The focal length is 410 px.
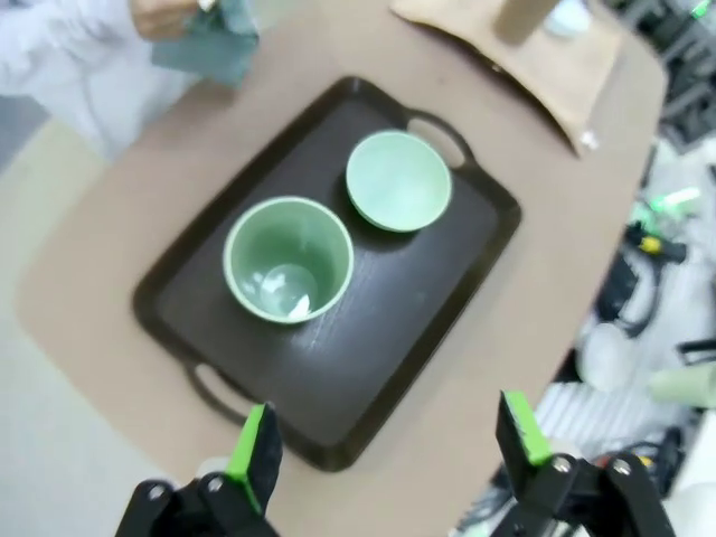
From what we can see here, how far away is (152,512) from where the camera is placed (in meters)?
0.07

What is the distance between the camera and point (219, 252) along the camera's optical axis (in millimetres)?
424

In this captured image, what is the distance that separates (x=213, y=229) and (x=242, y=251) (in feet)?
0.49

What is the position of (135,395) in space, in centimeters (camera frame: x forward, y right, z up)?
(37.7, -23.6, -12.8)

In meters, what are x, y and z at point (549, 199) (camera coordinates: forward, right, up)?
(0.518, 0.268, 0.105)

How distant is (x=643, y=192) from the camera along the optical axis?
0.75 metres

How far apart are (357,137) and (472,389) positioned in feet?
1.09

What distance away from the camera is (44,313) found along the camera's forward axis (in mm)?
371

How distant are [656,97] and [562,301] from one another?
1.871ft

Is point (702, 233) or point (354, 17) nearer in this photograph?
point (354, 17)

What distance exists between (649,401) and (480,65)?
71.7 cm

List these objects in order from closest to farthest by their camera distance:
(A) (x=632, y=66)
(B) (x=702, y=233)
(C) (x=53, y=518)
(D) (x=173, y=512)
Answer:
(D) (x=173, y=512)
(C) (x=53, y=518)
(A) (x=632, y=66)
(B) (x=702, y=233)

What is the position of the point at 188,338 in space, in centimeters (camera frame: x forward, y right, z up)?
(39.9, -17.7, -6.6)

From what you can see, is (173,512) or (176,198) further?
(176,198)

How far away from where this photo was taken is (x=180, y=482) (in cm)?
36.7

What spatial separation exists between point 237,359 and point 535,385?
0.35 meters

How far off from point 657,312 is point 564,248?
415 mm

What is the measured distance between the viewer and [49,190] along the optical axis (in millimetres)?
406

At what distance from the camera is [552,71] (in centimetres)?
56.7

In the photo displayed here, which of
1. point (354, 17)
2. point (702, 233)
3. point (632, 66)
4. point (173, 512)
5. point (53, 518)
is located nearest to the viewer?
point (173, 512)

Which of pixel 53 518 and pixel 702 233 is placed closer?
pixel 53 518

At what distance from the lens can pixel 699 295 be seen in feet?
2.42

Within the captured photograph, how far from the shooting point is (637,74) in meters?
0.64
